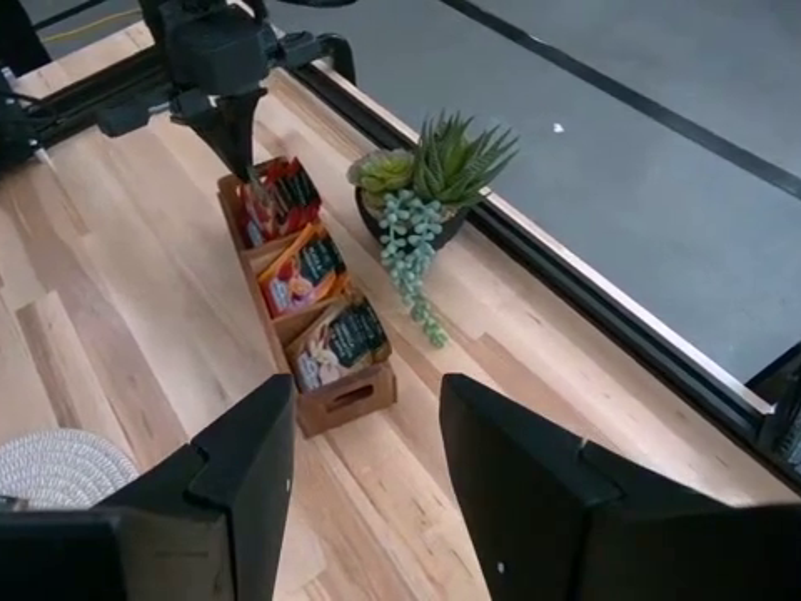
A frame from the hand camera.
Please estimate how far the pale sachet at 342,339 lies ahead of the gripper tips along its pointing axis. [millimetres] Answer: 273 mm.
Does the hand's line of travel pass the pale sachet at 342,339 at a distance of 50 mm or less? (Y/N) Answer: N.
